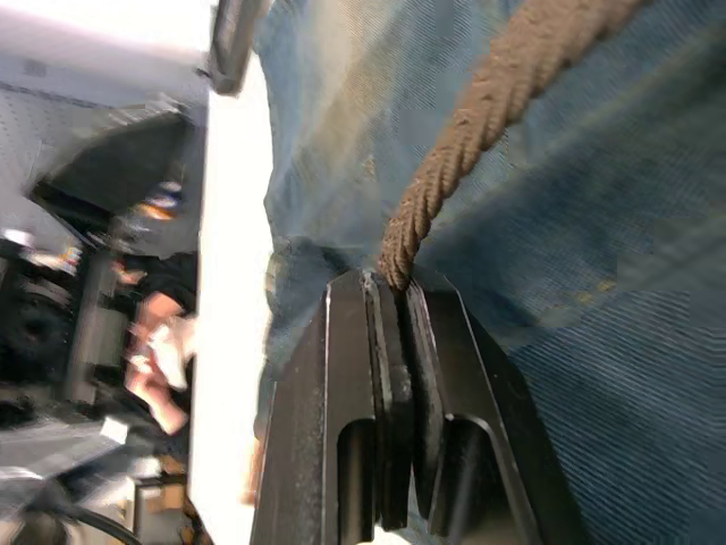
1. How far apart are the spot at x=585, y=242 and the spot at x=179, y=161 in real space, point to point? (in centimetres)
Approx. 12.4 cm.
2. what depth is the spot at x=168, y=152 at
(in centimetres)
Approx. 14.0 cm.
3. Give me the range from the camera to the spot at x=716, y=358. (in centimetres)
Approx. 7.8 cm.
